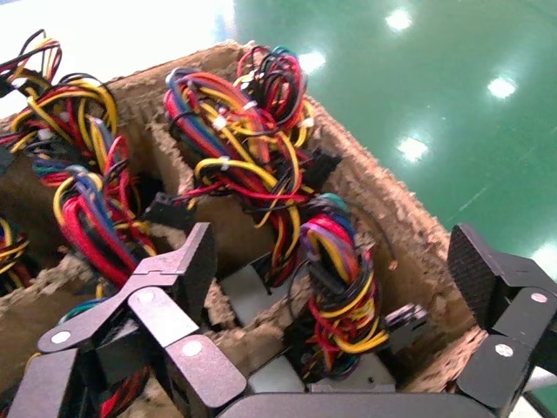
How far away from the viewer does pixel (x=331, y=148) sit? Roughly 8.8 in from the viewpoint.
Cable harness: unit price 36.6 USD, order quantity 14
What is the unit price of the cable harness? 36.6 USD
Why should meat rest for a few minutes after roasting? Resting helps the meat keep its juices when it is cut.
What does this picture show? A dark gripper is over a divided cardboard box holding bundles of colourful wires and grey metal parts, next to a shiny green floor.
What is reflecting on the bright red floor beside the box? Lights, but the floor is green.
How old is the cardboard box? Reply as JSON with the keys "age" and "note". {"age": null, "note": "The photo can't show how old the box is."}
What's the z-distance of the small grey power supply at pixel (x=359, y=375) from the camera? About 9.6 in.
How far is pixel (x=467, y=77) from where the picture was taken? 62.0 in or so.
